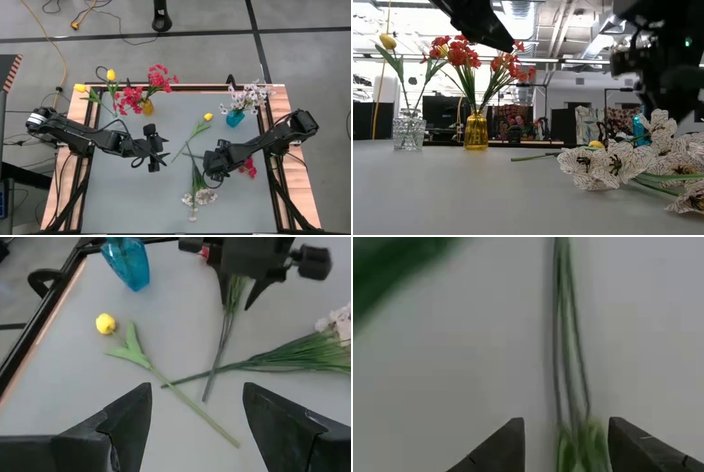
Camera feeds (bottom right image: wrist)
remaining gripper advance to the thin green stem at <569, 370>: 0.040m.
